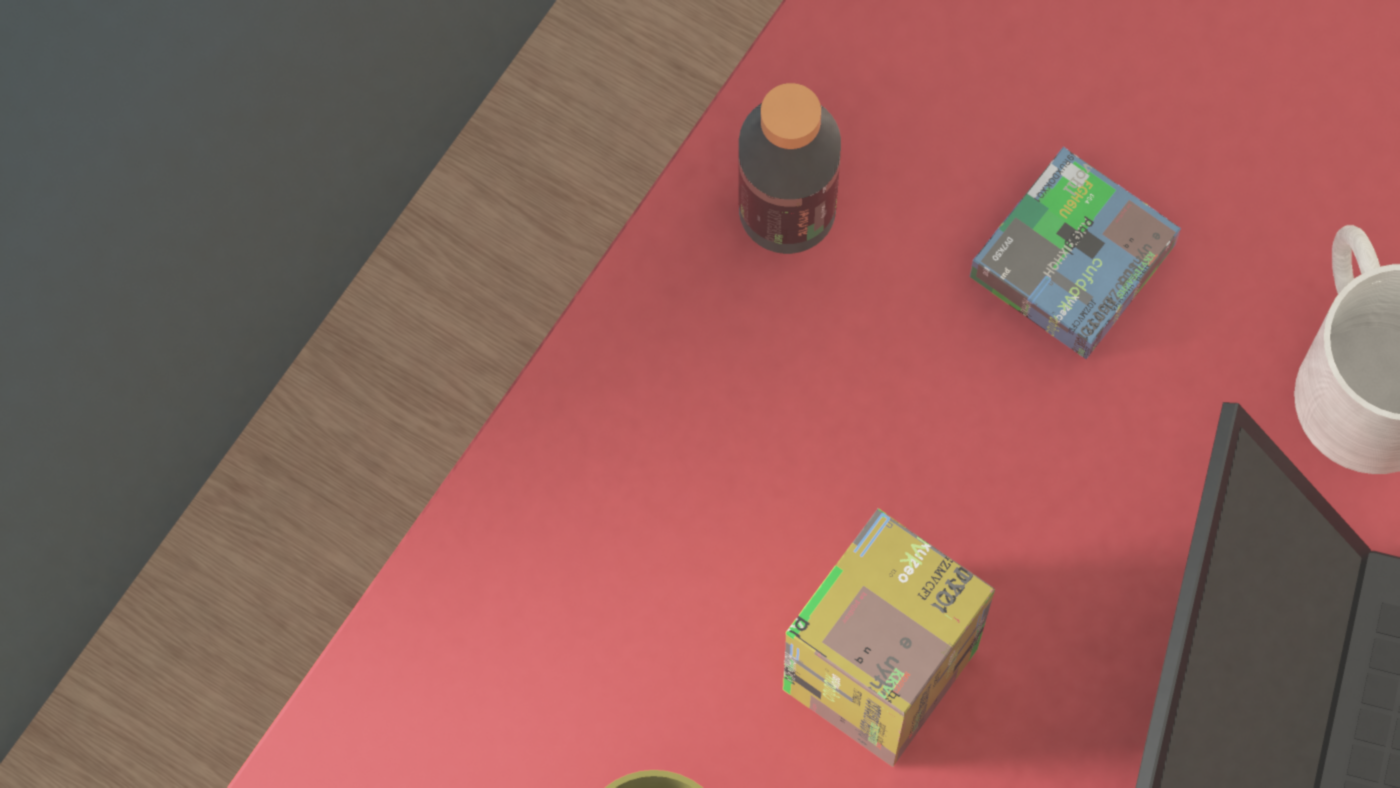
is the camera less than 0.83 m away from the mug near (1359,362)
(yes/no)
No

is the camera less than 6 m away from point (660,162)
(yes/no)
Yes

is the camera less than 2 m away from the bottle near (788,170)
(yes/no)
Yes

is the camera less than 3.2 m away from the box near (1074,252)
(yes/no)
Yes

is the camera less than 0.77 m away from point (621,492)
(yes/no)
No

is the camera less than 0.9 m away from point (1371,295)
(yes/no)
No

